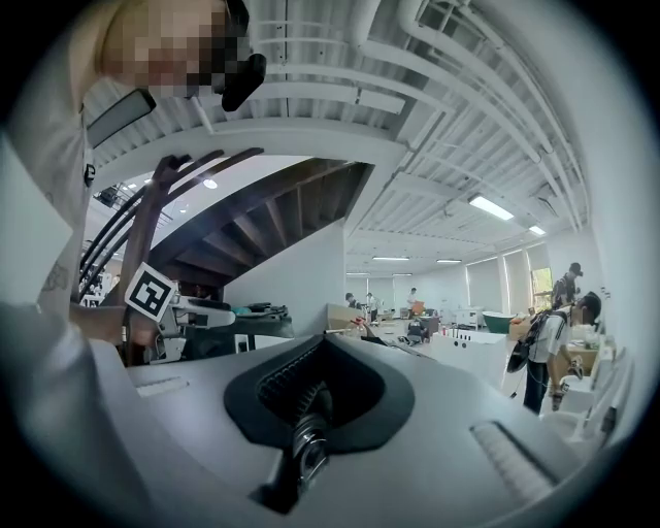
Question: distance from camera to the spot at pixel <357, 325>?
Answer: approximately 1.55 m

Question: Tell me the distance between the spot at pixel <452, 343> and the spot at pixel <312, 196>.
Answer: approximately 3.55 m

Question: What's the camera's distance to the spot at pixel <328, 295>?
Answer: approximately 2.22 m

Question: Can you tell how far the spot at pixel <312, 196> is from the camera?
Answer: approximately 1.51 m

Question: The spot at pixel <452, 343> nearer to the lens than the spot at pixel <424, 183>? (yes/no)
Answer: no

Question: Looking at this photo, what's the depth of the spot at pixel <340, 263>?
Answer: approximately 2.34 m

Question: Tell me how far it is between the spot at pixel <340, 263> and the spot at pixel <424, 183>.
Answer: approximately 1.55 m

